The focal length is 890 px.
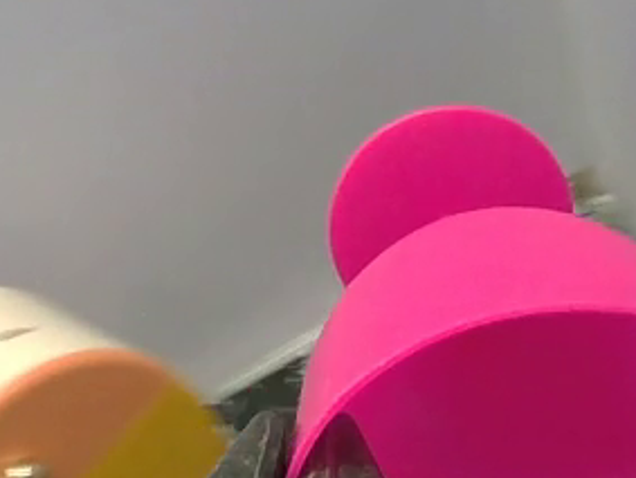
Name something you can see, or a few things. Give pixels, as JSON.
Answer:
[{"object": "pink plastic wine glass", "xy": [589, 389]}]

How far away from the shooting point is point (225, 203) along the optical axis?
74.2 centimetres

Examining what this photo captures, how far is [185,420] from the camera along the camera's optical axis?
0.571 metres

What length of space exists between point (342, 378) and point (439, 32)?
0.643 m

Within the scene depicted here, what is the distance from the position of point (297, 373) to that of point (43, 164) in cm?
27.3

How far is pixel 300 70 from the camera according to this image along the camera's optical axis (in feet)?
2.317

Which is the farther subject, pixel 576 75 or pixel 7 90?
pixel 576 75

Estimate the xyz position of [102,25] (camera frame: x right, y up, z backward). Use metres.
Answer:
(-0.152, 0.149, -0.644)

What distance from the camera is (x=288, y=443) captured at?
0.128 metres

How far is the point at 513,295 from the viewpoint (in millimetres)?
111

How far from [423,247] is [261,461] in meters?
0.052

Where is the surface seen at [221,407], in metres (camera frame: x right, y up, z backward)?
(-0.086, -0.150, -0.780)

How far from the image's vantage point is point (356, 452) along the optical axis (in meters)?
0.117

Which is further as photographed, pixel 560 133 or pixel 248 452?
pixel 560 133

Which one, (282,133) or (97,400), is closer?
(97,400)

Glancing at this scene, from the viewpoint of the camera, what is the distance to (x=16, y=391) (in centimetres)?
48.9

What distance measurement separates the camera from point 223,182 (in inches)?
28.88

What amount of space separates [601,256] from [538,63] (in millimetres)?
674
